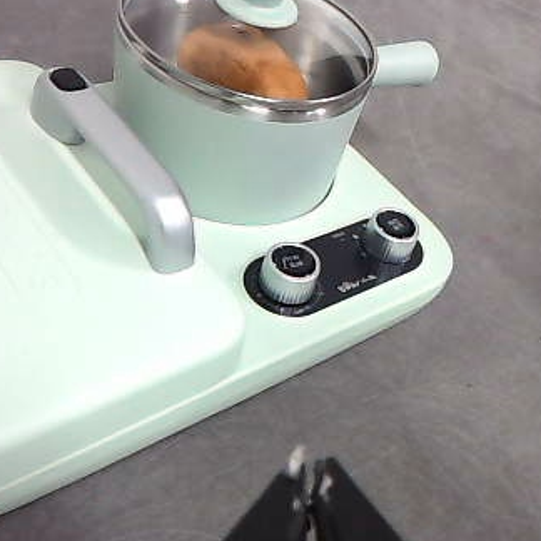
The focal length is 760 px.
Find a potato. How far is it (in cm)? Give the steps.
Location: (244, 60)
Endpoints: (181, 44), (304, 75)
Size in the image = sqrt((304 - 181)^2 + (75 - 44)^2) = 127 px
Real size: about 7.7 cm
Distance = focal length * real size / size in the image = 760 * 7.7 / 127 = 46.1 cm
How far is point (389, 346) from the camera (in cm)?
51.5
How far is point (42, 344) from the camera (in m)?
0.339
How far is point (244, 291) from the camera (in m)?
0.436
